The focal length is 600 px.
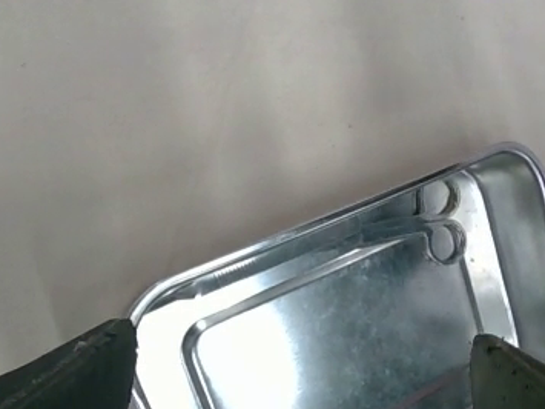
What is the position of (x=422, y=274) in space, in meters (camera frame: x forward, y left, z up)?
(0.334, -0.085, -0.040)

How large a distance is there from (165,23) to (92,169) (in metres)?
0.073

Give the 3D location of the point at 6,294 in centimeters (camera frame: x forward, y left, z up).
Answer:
(24.5, 10.7, -3.7)

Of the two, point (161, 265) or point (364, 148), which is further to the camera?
point (364, 148)

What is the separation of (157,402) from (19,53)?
0.159 m

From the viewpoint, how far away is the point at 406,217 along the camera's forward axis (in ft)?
1.085

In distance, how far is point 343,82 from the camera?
12.44 inches

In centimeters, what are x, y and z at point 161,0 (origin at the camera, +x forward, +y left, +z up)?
(27.8, 4.9, 8.9)

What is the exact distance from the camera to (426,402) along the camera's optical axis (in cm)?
33.1

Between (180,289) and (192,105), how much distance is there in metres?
0.084

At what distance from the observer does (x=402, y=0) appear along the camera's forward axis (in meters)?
0.334

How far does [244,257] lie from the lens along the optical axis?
0.290 metres

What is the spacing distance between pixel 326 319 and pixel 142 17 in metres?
0.167

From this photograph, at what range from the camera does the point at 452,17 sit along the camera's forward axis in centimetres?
34.9

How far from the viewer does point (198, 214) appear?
0.921 feet

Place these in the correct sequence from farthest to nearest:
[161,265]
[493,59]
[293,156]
[493,59] → [293,156] → [161,265]

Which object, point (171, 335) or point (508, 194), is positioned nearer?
point (171, 335)

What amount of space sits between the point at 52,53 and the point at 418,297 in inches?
8.64

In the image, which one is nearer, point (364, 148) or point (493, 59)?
point (364, 148)

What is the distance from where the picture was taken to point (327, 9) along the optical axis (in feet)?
1.029

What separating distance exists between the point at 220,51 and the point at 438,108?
13.1 cm

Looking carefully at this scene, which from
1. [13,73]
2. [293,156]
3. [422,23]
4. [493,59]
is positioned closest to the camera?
[13,73]

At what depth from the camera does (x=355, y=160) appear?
1.043 ft
